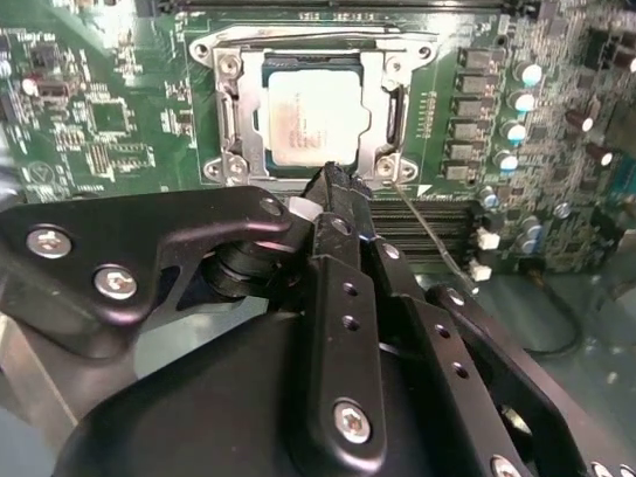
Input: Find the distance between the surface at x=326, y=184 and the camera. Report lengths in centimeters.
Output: About 15.1cm
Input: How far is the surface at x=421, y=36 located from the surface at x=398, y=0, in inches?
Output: About 0.7in
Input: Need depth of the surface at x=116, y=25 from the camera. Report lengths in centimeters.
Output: About 18.3cm
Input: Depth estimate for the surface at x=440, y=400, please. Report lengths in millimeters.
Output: About 77mm
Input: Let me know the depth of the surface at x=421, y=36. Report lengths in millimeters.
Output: About 189mm
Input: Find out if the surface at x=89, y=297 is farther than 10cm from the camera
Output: No
